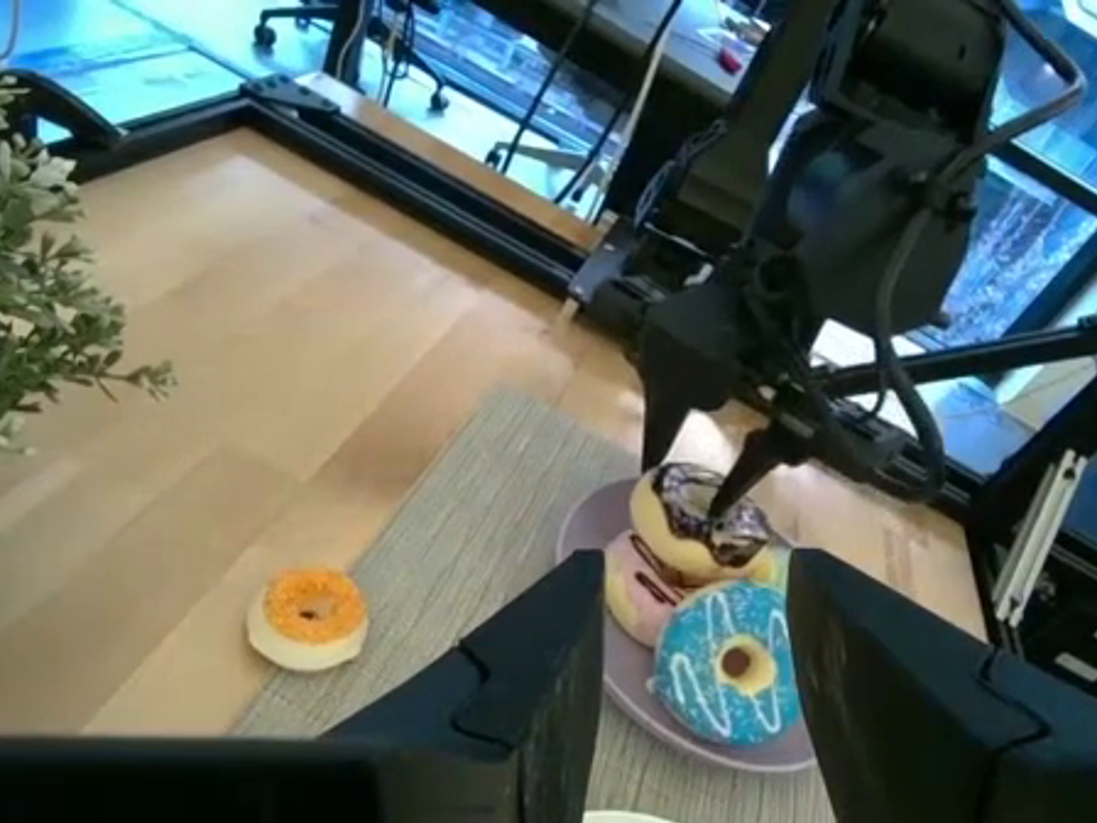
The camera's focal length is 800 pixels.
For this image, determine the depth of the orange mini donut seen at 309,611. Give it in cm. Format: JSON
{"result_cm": 35.4}
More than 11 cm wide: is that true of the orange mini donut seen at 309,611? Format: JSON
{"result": false}
